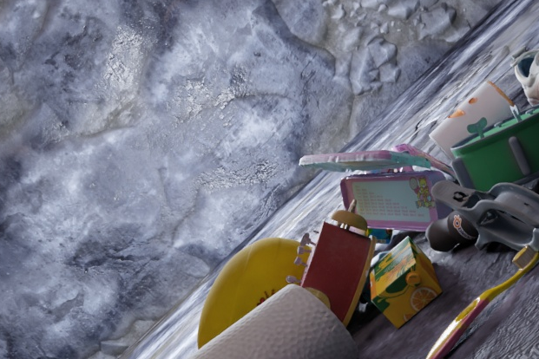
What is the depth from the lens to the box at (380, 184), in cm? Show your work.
Edge pixels: (299, 164), (452, 171)
Actual size parallel to the image plane: about 19.2 cm
Size in pixels = sqrt((452 - 299)^2 + (171 - 164)^2) = 153 px
Focal length: about 800 px
Depth = focal length * actual size / size in pixels = 800 * 19.2 / 153 = 100.4 cm
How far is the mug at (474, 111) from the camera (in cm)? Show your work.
Edge pixels: (440, 149), (504, 93)
Actual size parallel to the image plane: about 11.3 cm
Size in pixels = sqrt((504 - 440)^2 + (149 - 93)^2) = 85 px
Depth = focal length * actual size / size in pixels = 800 * 11.3 / 85 = 106.4 cm
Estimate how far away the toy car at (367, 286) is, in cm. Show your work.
Edge pixels: (385, 250), (365, 307)
Actual size parallel to the image plane: about 7.3 cm
Size in pixels = sqrt((385 - 365)^2 + (307 - 250)^2) = 60 px
Depth = focal length * actual size / size in pixels = 800 * 7.3 / 60 = 97.3 cm
